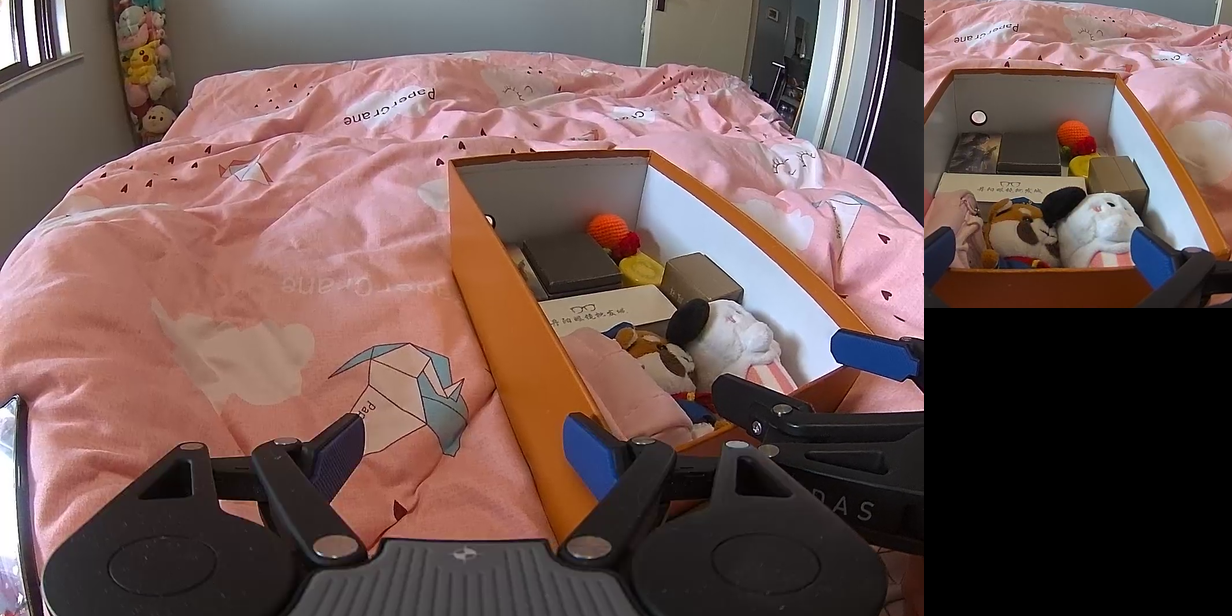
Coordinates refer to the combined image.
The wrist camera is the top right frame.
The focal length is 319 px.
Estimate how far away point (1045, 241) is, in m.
0.247
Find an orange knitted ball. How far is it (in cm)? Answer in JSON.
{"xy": [1072, 134], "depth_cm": 40.7}
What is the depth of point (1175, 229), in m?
0.227
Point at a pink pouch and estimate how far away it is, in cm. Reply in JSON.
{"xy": [961, 210], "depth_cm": 23.1}
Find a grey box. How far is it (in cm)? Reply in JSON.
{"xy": [1028, 153], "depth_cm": 38.3}
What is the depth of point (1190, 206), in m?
0.203
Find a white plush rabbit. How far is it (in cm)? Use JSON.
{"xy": [1104, 224], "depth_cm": 23.1}
